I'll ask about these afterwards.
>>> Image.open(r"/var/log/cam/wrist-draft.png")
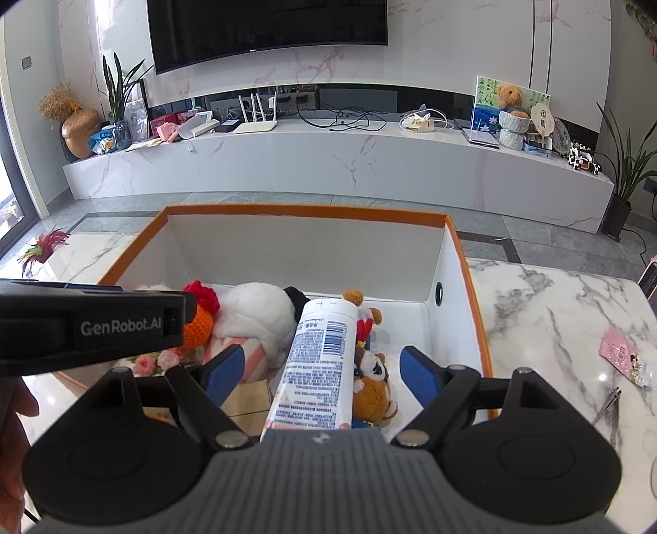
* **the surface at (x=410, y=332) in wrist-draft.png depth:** 30.0 cm.
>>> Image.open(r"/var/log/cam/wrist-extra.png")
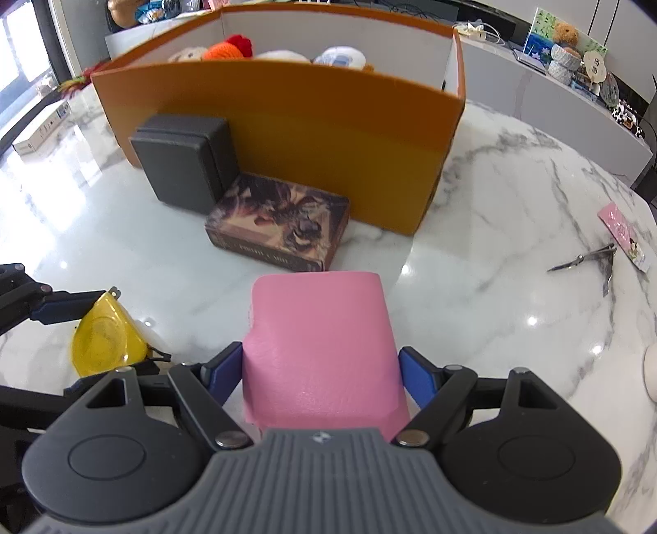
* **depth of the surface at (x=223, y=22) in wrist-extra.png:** 27.8 cm.
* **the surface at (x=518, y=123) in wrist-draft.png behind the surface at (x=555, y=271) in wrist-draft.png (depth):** 64.0 cm.
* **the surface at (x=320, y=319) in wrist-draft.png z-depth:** 21.1 cm.
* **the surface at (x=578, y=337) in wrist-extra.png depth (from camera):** 17.9 cm.
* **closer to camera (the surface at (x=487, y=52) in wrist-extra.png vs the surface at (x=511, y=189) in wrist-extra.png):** The surface at (x=511, y=189) in wrist-extra.png.
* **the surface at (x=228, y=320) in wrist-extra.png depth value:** 18.5 cm.
